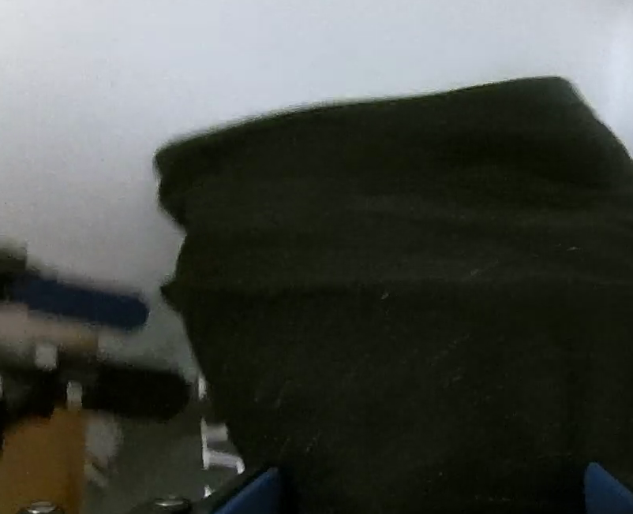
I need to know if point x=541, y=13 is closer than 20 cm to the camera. No.
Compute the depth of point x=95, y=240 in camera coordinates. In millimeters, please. 267
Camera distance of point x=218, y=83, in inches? 10.3
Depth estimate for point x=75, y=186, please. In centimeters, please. 25.9
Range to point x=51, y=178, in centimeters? 25.5
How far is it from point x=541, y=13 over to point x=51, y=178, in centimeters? 25.8
